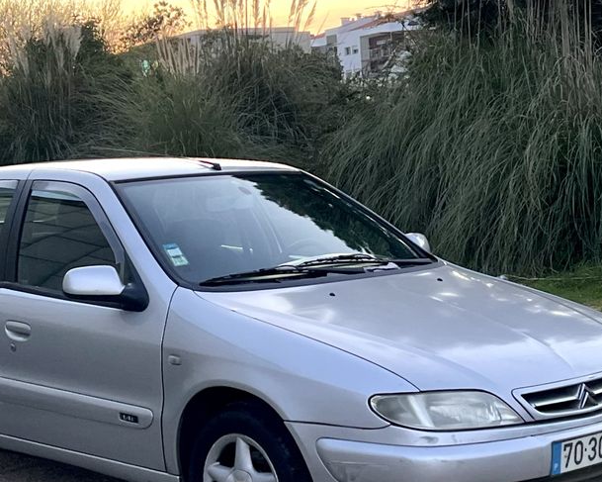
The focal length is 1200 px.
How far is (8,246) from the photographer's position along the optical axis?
17.6 feet

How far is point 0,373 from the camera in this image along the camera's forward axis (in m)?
5.20

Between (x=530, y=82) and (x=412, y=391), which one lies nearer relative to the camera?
(x=412, y=391)

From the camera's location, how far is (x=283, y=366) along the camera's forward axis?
4.14m

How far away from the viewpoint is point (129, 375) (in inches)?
183

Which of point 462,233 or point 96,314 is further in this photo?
point 462,233

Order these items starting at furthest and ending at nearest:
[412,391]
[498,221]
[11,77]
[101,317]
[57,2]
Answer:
1. [57,2]
2. [11,77]
3. [498,221]
4. [101,317]
5. [412,391]

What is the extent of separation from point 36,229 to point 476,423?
2340 millimetres

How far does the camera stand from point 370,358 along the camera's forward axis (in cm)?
406

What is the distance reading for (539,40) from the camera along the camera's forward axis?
1156 centimetres

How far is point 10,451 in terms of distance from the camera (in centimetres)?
550

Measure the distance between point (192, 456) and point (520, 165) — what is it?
663 cm

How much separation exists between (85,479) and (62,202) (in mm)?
1349

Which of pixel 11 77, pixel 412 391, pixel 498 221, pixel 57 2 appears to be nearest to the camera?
pixel 412 391

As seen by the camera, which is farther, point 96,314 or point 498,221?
point 498,221

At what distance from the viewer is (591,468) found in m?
4.18

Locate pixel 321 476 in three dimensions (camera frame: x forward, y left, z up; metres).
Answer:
(4.03, -0.07, -0.80)

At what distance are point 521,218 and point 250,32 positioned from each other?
5.66m

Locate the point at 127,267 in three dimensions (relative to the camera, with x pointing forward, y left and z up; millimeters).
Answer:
(4832, 706, -108)

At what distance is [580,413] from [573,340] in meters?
0.36

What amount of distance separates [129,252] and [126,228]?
0.14 m

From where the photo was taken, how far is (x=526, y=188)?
1044cm

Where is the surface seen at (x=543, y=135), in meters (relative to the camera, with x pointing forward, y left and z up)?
(10.59, -2.12, 0.93)
